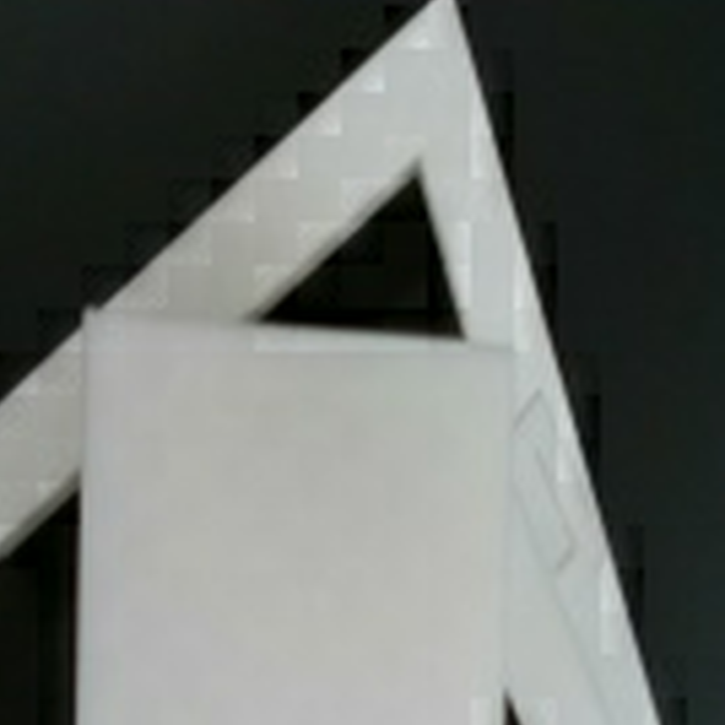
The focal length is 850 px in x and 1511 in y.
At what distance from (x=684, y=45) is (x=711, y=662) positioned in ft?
0.36

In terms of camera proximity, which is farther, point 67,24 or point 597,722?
point 67,24

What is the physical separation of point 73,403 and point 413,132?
0.11m

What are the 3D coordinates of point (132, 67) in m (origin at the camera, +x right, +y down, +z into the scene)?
(-0.072, -0.052, 0.275)

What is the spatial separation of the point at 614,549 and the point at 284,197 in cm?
12.1

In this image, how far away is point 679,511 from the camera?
0.26m

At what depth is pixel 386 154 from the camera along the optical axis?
23.8 cm

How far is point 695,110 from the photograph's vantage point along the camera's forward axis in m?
0.26

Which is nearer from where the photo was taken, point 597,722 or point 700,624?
point 597,722

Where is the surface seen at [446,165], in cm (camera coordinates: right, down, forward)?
(2.3, -3.1, 23.6)

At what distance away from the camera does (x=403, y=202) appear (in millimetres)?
261

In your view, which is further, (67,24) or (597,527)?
(67,24)

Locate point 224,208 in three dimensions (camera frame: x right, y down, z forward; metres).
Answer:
(-0.038, -0.024, 0.238)

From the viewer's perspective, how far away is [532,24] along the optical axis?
0.27 m

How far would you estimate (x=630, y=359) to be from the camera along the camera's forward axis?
265 millimetres

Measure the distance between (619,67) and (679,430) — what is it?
66 mm

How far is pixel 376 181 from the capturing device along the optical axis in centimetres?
23.8

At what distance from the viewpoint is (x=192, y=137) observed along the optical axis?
0.27 metres

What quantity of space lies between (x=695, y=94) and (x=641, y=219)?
2.7 centimetres

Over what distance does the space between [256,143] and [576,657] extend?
13.2 centimetres

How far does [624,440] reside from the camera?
26.5 centimetres
